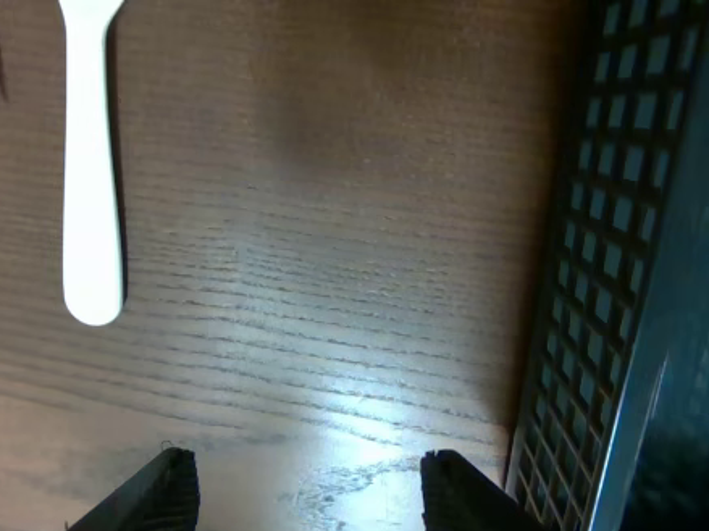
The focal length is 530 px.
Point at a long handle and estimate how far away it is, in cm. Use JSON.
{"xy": [92, 252], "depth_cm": 19.1}
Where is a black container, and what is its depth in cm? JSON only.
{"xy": [662, 454], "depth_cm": 20.9}
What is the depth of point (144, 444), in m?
0.224
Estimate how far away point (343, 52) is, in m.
0.171
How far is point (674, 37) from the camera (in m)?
0.107
